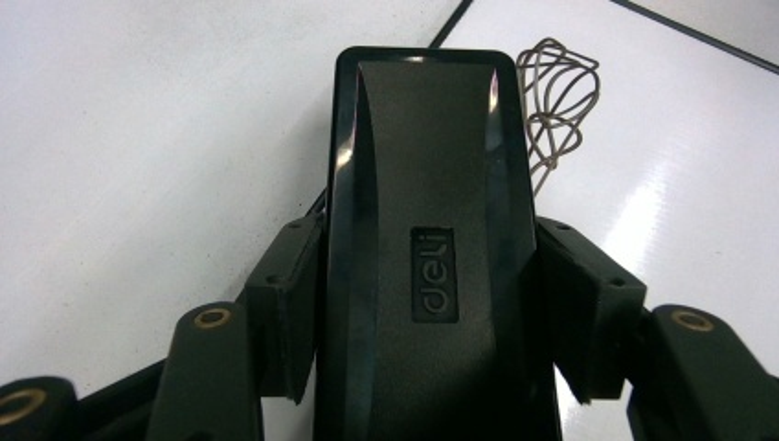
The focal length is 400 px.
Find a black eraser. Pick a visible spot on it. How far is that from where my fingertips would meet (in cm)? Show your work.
Where the fingertips would meet: at (423, 247), depth ≈ 11.4 cm
Black eraser: at (432, 239), depth ≈ 8.3 cm
Forward = object depth − fingertip depth = 8.3 − 11.4 = -3.1 cm
Right of the fingertips ≈ -0.1 cm
Down from the fingertips ≈ -0.4 cm
Distance = √(forward² + right² + down²) = √((-3.1)² + (-0.1)² + (-0.4)²) = 3.1 cm
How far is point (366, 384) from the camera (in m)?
0.07
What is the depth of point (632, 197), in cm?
13.1
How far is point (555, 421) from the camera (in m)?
0.07
